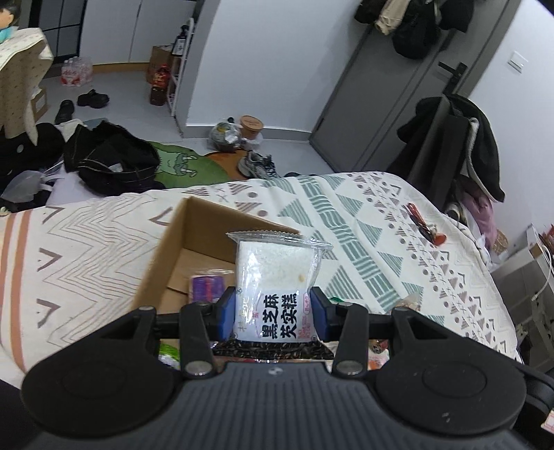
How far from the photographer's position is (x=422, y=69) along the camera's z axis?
1001 mm

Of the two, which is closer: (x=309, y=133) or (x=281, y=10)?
(x=281, y=10)

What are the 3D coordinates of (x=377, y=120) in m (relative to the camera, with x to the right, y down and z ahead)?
(0.609, -0.646, 1.332)

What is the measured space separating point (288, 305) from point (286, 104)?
5.207 feet

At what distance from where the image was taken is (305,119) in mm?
1655

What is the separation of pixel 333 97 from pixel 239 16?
87.9 centimetres

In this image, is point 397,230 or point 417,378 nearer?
point 417,378

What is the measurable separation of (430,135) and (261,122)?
0.930 metres

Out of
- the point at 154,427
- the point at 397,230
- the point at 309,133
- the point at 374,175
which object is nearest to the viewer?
the point at 154,427

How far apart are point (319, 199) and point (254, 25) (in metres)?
1.045

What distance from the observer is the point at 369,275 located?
1.506ft

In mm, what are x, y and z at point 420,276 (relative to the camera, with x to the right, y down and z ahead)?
(327, 101, 504)

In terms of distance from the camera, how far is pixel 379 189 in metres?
0.677

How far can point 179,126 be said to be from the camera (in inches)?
53.24

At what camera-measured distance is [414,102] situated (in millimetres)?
1097

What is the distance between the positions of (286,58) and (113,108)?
44.09 inches

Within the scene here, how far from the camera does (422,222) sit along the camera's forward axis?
65.1cm

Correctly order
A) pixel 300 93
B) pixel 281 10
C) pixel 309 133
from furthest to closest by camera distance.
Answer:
1. pixel 309 133
2. pixel 300 93
3. pixel 281 10

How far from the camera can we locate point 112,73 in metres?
1.587

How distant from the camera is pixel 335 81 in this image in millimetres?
1464

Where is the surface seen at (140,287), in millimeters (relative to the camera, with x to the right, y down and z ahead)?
(-125, 53, 212)

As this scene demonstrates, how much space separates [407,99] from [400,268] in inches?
43.97
